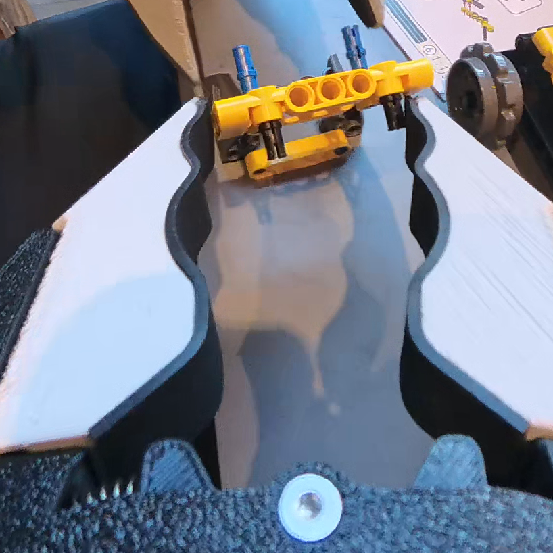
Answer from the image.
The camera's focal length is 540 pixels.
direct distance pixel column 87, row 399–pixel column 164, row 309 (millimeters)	15
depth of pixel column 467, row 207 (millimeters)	94
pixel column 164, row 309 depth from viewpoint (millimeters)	81
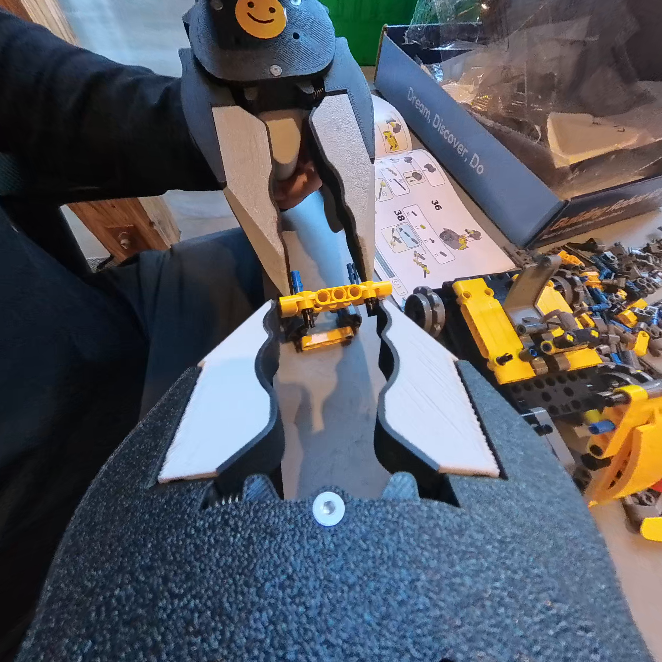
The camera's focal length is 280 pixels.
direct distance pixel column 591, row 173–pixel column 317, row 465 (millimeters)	310
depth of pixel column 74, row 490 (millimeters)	179
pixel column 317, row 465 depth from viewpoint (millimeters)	168
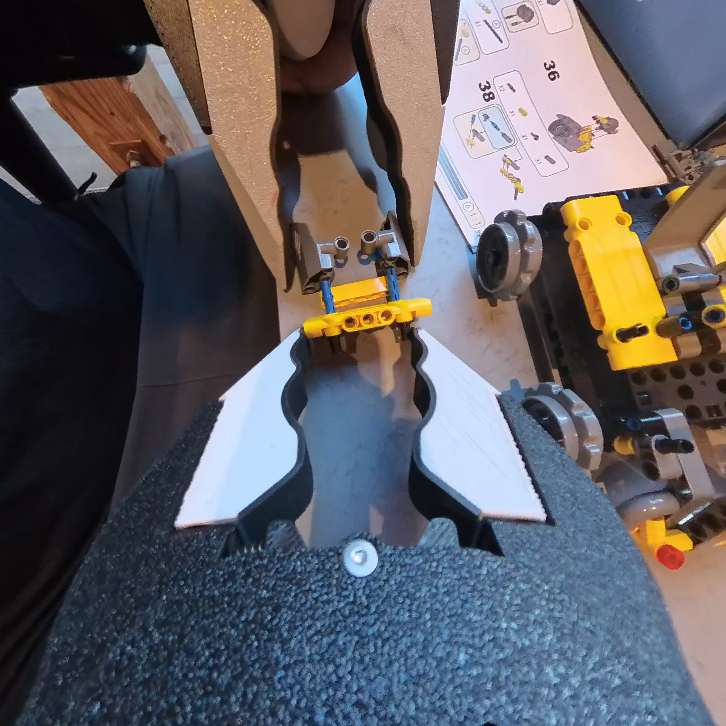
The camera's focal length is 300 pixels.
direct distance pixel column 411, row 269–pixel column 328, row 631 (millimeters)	153
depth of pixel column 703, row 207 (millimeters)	111
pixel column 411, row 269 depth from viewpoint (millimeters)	164
